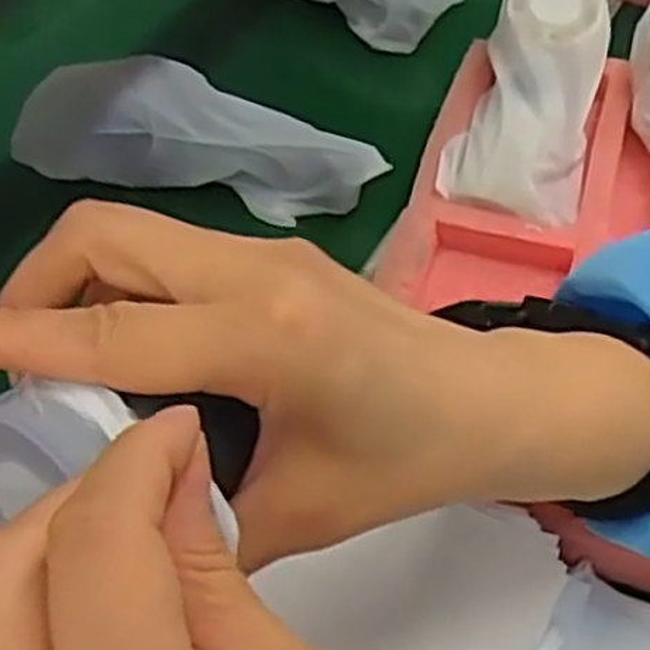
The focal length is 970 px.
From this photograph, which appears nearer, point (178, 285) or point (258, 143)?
point (178, 285)

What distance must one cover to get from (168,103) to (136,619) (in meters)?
0.408

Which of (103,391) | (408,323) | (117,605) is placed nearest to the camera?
(117,605)

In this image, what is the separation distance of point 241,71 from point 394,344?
17.95 inches

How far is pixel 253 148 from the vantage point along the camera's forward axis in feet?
1.704

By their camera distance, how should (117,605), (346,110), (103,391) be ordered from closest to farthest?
(117,605)
(103,391)
(346,110)

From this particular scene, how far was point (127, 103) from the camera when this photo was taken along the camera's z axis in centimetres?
52.4

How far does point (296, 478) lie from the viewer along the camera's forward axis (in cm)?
24.1

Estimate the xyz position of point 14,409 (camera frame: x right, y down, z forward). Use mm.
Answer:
(-70, 19, 220)

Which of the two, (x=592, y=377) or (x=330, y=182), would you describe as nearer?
(x=592, y=377)

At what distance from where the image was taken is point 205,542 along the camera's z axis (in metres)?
0.199

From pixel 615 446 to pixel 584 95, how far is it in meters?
0.294

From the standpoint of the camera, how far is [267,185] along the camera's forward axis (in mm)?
540

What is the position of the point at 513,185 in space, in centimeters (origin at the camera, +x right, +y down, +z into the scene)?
(9.6, -7.1, 49.5)

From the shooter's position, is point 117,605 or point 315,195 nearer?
point 117,605

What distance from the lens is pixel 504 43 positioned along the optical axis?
536 millimetres

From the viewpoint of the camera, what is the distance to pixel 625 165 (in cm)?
54.6

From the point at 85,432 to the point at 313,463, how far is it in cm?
5.7

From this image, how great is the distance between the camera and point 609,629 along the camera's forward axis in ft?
1.254

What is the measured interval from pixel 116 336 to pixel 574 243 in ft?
1.048

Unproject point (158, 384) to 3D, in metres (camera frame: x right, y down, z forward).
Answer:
(-0.038, 0.014, 0.224)

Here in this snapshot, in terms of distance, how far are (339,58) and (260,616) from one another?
1.754 feet

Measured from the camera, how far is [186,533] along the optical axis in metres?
0.198
